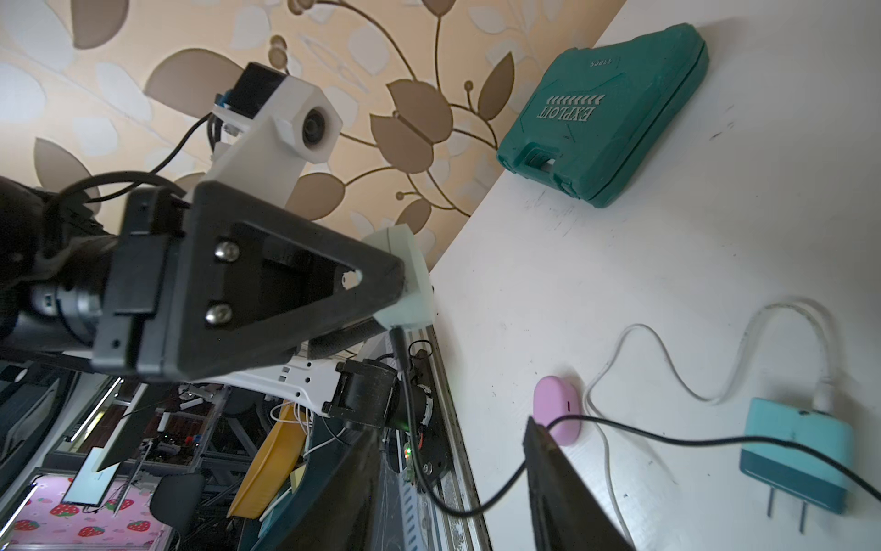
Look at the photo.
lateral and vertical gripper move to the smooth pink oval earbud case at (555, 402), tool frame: 101mm right, 150mm down
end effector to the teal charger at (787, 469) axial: 46mm
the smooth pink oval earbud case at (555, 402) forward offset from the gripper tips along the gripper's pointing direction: 149mm
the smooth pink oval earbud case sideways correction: 101mm right
